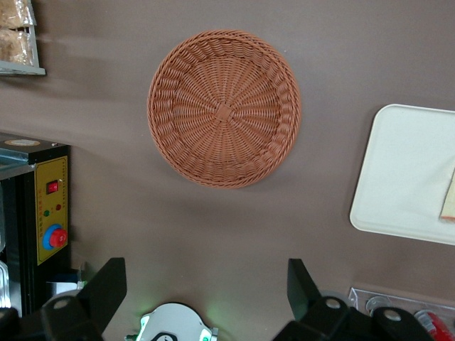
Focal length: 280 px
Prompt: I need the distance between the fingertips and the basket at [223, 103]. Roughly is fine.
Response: 439 millimetres.

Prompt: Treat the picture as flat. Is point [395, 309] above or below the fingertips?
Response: Below.

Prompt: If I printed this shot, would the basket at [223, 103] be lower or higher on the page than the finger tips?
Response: Higher.

